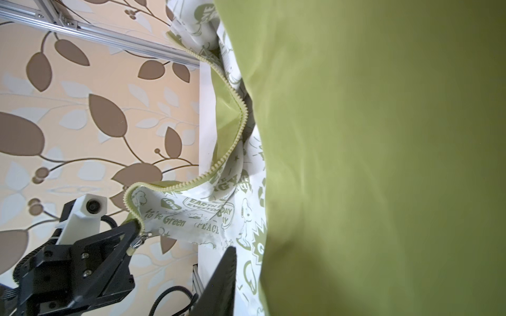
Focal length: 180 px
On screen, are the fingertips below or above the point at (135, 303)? above
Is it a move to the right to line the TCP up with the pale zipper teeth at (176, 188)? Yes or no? no
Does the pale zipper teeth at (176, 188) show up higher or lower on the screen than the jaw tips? higher
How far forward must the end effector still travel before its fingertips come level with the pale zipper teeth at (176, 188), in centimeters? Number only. 6.8
